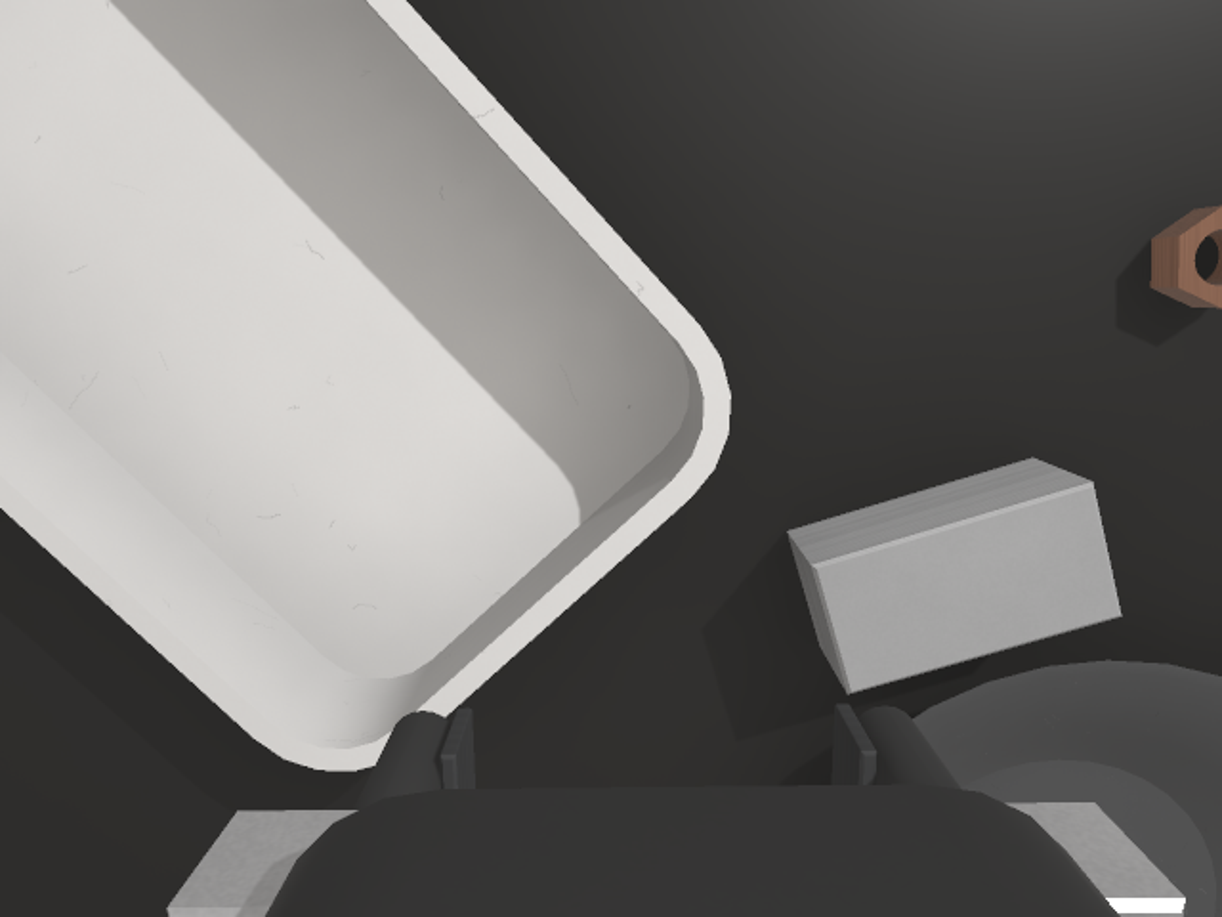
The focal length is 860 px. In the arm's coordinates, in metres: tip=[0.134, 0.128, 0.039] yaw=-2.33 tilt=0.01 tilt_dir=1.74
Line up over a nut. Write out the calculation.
Nut: pixel (1179, 258)
Spot straight below the gripper: (640, 591)
Offset right in the picture ≈ 0.119 m
Offset up in the picture ≈ 0.080 m
Picture right, in the arm's axes = (cos(yaw), sin(yaw)) = (cos(-2.33), sin(-2.33)) = (-0.688, -0.725)
Picture up, in the arm's axes = (-sin(yaw), cos(yaw)) = (0.725, -0.688)
Move = offset right · picture right + offset up · picture up = 0.119 · (-0.688, -0.725) + 0.080 · (0.725, -0.688) = (-0.024, -0.141) m
Target = tip + move = (0.134, 0.128) + (-0.024, -0.141) = (0.110, -0.013) m
Distance to move = √((-0.024)² + (-0.141)²) = 0.143 m
Lined up before moving (within 0.02 m)? 0.143 ≥ 0.02, so no
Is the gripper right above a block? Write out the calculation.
Block: pixel (955, 572)
Spot straight below the gripper: (640, 591)
Offset right in the picture ≈ 0.067 m
Offset up in the picture ≈ 0.014 m
Picture right, in the arm's axes = (cos(yaw), sin(yaw)) = (cos(-2.33), sin(-2.33)) = (-0.688, -0.725)
Picture up, in the arm's axes = (-sin(yaw), cos(yaw)) = (0.725, -0.688)
Move = offset right · picture right + offset up · picture up = 0.067 · (-0.688, -0.725) + 0.014 · (0.725, -0.688) = (-0.036, -0.058) m
Target = tip + move = (0.134, 0.128) + (-0.036, -0.058) = (0.098, 0.070) m
Distance to move = √((-0.036)² + (-0.058)²) = 0.068 m
Lined up (within 0.02 m)? 0.068 ≥ 0.02, so no
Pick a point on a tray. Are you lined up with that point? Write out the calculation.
Tray: pixel (319, 356)
Spot straight below the gripper: (640, 591)
Offset right in the picture ≈ -0.075 m
Offset up in the picture ≈ 0.060 m
Picture right, in the arm's axes = (cos(yaw), sin(yaw)) = (cos(-2.33), sin(-2.33)) = (-0.688, -0.725)
Picture up, in the arm's axes = (-sin(yaw), cos(yaw)) = (0.725, -0.688)
Move = offset right · picture right + offset up · picture up = -0.075 · (-0.688, -0.725) + 0.060 · (0.725, -0.688) = (0.095, 0.013) m
Target = tip + move = (0.134, 0.128) + (0.095, 0.013) = (0.229, 0.141) m
Distance to move = √(0.095² + 0.013²) = 0.096 m
Lined up (within 0.02 m)? 0.096 ≥ 0.02, so no
